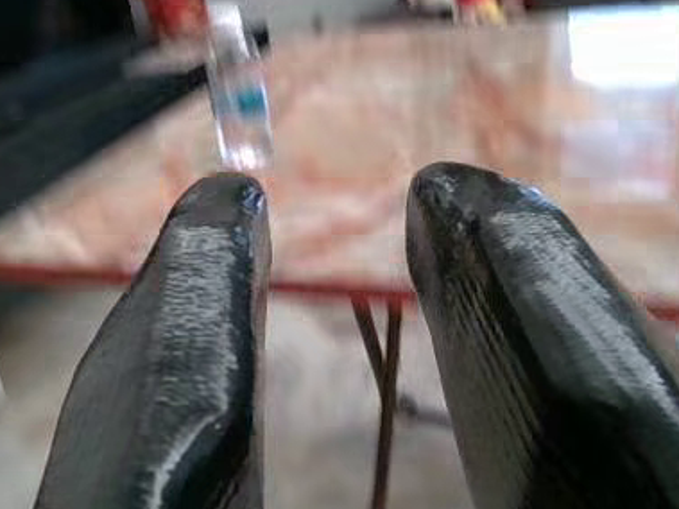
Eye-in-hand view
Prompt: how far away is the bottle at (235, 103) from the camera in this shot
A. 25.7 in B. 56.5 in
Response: A

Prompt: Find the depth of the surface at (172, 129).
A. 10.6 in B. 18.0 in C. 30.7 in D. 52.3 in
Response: C

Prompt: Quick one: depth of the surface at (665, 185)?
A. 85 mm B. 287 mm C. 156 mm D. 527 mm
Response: D

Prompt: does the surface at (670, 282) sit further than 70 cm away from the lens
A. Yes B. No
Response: B

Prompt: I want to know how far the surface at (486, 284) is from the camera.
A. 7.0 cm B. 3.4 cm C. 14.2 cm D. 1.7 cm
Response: A

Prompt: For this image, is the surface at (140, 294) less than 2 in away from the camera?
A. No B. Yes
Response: A

